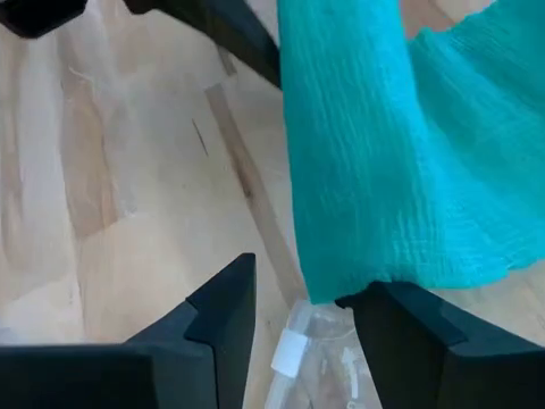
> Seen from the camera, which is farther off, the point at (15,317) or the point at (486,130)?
the point at (15,317)
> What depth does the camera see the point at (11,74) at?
10.0 inches
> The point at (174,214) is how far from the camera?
6.8 inches
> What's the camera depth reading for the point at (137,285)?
6.5 inches
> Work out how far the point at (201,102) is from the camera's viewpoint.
7.6 inches
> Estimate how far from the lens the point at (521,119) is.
5.1 inches
